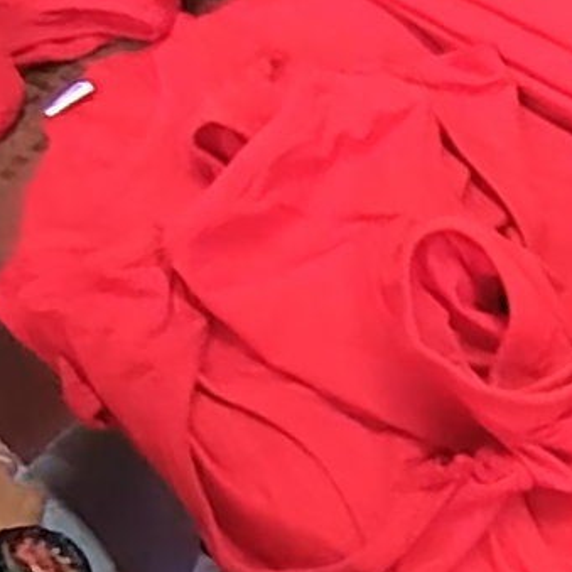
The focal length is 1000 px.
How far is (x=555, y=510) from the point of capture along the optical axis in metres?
0.494

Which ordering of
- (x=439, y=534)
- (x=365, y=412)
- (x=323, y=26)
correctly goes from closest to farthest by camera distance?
(x=439, y=534), (x=365, y=412), (x=323, y=26)

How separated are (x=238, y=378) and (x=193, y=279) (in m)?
0.060

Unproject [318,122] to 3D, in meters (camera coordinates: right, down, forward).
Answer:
(0.019, -0.093, 0.571)

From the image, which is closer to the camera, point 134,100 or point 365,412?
point 365,412

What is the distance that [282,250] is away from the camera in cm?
56.0

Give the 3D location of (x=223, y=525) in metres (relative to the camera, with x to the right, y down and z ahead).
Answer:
(-0.032, 0.125, 0.532)

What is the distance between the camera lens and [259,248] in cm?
55.4

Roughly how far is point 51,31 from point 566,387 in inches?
16.91

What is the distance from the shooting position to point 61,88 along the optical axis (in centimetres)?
67.5

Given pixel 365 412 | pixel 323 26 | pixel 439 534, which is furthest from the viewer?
pixel 323 26

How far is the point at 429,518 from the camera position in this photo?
48.9cm

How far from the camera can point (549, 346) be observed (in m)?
0.478

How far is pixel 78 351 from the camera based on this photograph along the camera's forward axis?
0.562 m

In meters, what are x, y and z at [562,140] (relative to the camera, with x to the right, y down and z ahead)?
(0.172, -0.090, 0.608)

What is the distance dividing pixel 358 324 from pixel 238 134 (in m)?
0.128

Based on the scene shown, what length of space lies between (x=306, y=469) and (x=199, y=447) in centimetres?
5.8

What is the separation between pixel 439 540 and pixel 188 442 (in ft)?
0.471

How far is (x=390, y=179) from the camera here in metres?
0.576

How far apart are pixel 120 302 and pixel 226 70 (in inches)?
6.02

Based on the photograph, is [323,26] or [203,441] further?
[323,26]

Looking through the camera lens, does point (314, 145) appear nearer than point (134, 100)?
Yes

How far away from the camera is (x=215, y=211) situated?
54.3cm
